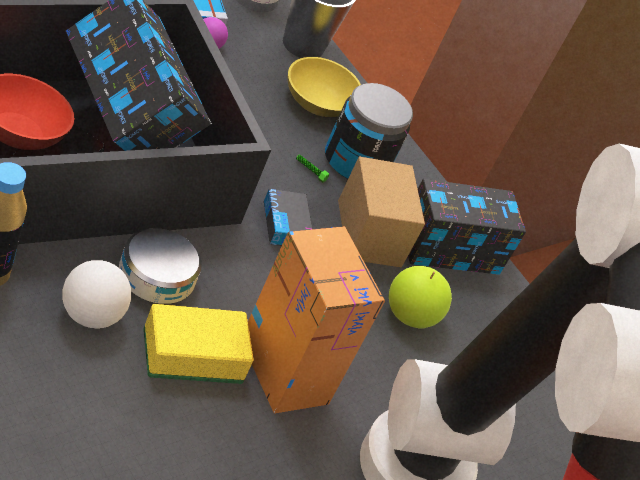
point-to-point distance the can at [160, 265]–the box at [137, 77]:
0.7 ft.
the sponge at [197, 344] → point [213, 73] length:
1.2 ft.
point [130, 66] to point [93, 304] straight line:
0.9 ft.
the sponge at [197, 344] observed depth:
4.6 ft.
point [422, 126] depth value:
9.5 ft.
